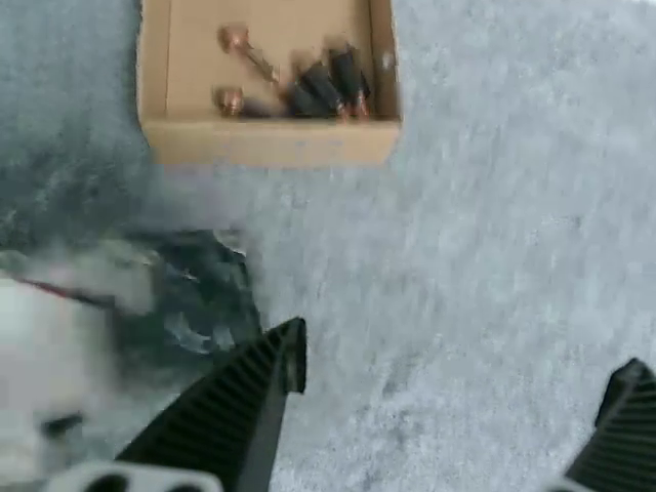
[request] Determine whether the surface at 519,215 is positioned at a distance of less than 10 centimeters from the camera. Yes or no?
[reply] no
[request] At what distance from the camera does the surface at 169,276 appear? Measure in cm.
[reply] Roughly 28.4 centimeters from the viewpoint.
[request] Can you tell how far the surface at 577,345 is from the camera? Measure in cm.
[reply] It's roughly 31.2 centimeters from the lens.
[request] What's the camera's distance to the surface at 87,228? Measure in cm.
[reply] The depth is 28.7 centimeters.
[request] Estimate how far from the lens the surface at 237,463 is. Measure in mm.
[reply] Approximately 79 millimeters.
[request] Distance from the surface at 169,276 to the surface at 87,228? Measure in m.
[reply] Approximately 0.059 meters.
